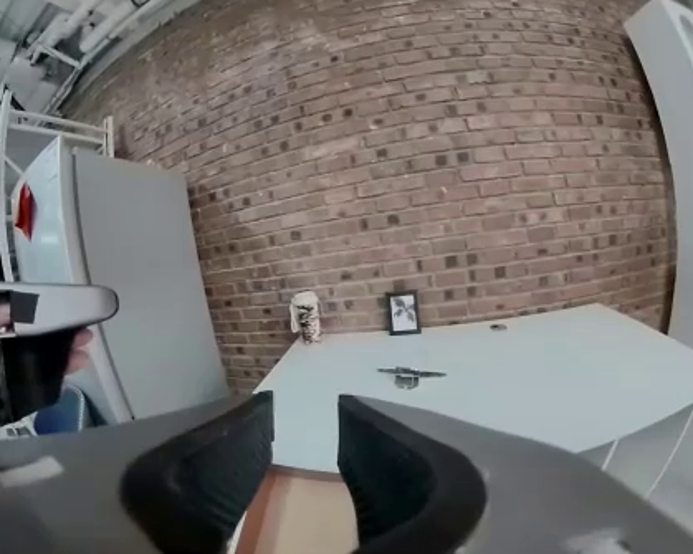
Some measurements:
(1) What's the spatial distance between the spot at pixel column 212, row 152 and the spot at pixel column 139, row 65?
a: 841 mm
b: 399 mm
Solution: a
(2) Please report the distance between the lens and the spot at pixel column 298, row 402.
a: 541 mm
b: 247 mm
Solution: a
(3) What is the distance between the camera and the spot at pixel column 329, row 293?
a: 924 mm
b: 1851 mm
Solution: a
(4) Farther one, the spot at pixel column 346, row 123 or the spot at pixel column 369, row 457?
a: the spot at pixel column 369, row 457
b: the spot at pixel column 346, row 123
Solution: b
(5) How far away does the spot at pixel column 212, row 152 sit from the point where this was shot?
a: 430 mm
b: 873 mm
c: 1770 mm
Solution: b
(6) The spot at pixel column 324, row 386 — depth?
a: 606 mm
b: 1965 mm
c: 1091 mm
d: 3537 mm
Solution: a
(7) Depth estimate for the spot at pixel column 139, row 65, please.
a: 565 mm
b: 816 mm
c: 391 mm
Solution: b
